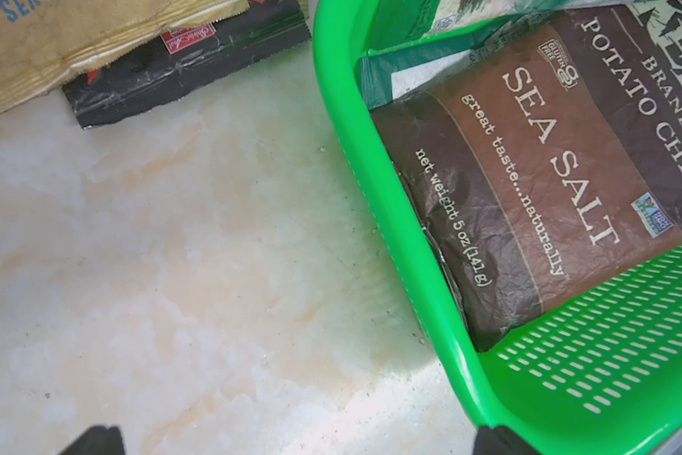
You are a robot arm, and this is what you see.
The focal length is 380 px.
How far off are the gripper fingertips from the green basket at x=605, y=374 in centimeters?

21.2

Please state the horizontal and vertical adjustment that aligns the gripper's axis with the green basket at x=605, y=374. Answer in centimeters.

17.6 to the right; 7.8 down

